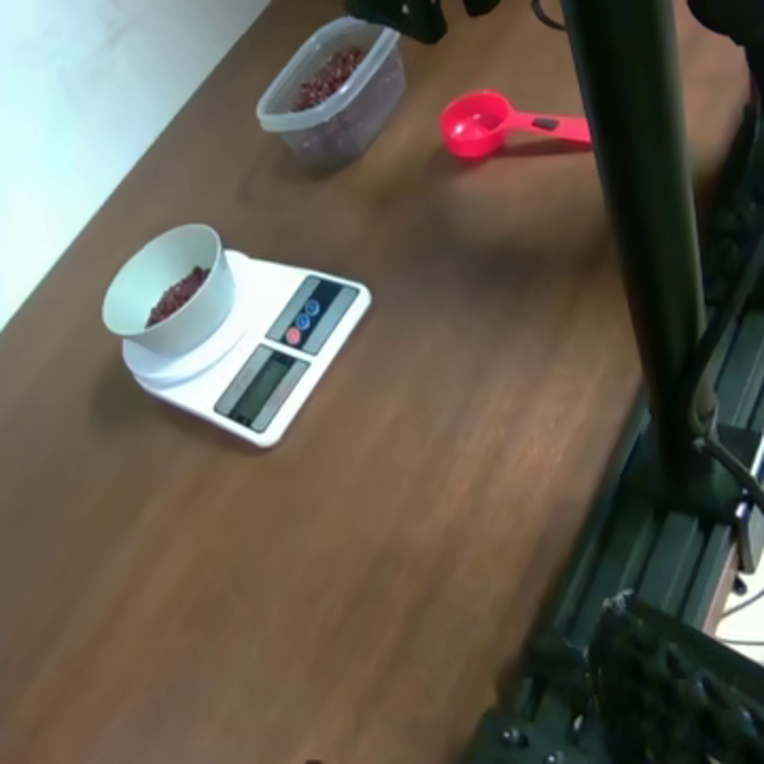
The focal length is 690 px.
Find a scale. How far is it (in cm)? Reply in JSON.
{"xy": [245, 380], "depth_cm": 54.4}
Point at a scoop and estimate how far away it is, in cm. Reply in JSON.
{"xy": [480, 117], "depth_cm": 60.2}
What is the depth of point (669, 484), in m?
0.335
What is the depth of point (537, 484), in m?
0.397
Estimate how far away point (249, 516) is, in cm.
48.9
